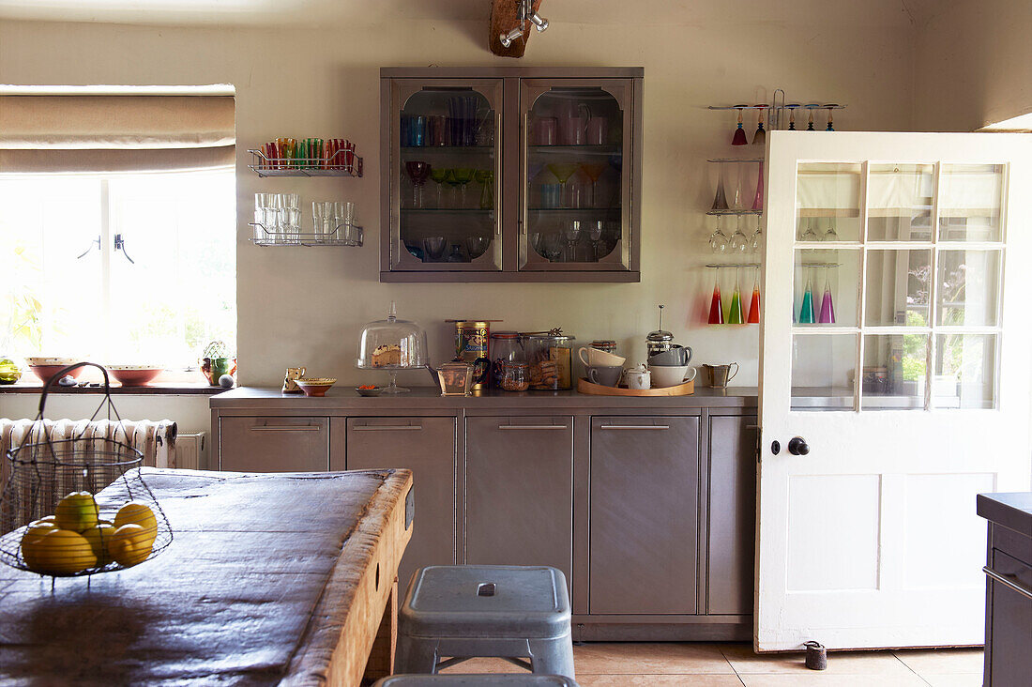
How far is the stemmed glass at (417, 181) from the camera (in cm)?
322.9
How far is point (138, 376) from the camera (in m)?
3.664
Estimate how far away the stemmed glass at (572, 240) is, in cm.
323.4
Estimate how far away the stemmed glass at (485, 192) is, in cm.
321.5
